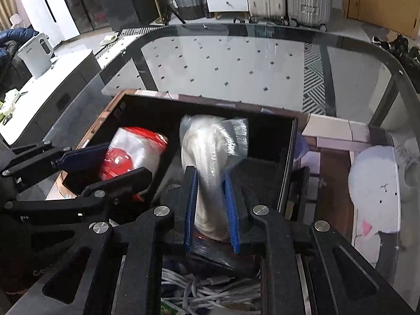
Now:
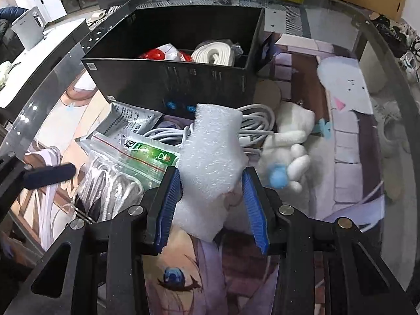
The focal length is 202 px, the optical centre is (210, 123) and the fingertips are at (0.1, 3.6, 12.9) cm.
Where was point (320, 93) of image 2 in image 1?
[347, 215]
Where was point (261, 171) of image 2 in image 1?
out of view
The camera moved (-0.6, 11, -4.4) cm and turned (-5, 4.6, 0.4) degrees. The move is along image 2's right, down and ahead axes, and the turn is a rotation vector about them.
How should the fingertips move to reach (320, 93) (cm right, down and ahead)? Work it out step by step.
In image 1: (347, 215)
Lens distortion: too large to triangulate
Depth ≈ 20.7 cm
Right of the camera ≈ 12.7 cm
Down from the camera ≈ -3.5 cm
Offset = (right, down, depth) - fingertips = (12.7, -3.5, 20.7) - (0.1, 3.6, 12.9) = (12.6, -7.1, 7.8) cm
Between the fingers? no
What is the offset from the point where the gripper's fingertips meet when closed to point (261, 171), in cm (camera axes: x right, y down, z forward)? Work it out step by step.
In image 1: out of view, so can't triangulate
Depth ≈ 14.8 cm
Right of the camera ≈ 3.9 cm
Down from the camera ≈ 3.7 cm
Offset = (right, down, depth) - fingertips = (3.9, 3.7, 14.8) - (0.1, 3.6, 12.9) = (3.8, 0.1, 1.9) cm
Between the fingers? no
